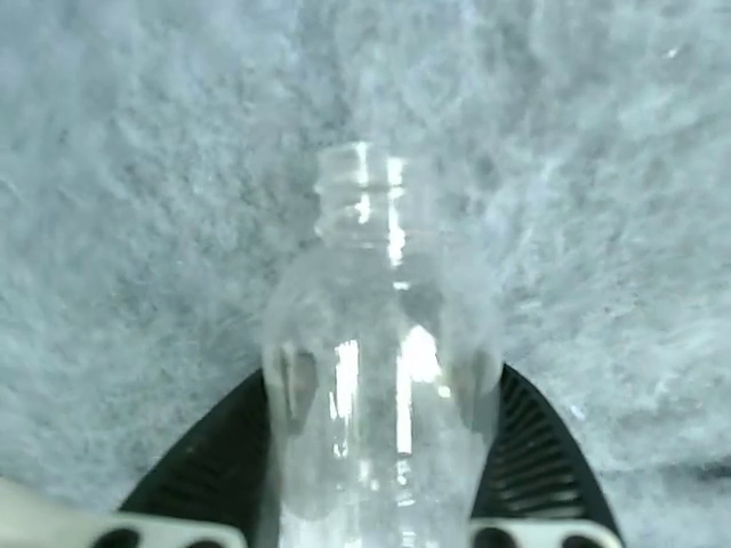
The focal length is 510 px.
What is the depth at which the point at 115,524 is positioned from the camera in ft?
0.231

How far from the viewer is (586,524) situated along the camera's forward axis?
0.253 ft

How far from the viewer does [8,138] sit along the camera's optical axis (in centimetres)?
12.0

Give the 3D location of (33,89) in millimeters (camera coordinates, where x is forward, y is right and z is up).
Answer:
(113, -76, 41)

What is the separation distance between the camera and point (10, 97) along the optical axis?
11.4cm

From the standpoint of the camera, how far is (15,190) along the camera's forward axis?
0.420ft

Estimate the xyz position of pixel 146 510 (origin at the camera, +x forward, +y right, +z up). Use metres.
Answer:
(0.078, -0.035, -0.035)

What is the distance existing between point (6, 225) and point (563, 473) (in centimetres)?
14.4

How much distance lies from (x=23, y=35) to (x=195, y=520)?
0.336 feet

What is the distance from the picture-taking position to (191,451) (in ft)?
0.300

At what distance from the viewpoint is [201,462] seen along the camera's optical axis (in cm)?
9.0

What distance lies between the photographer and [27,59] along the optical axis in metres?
0.110

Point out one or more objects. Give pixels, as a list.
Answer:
- clear bottle (376,297)
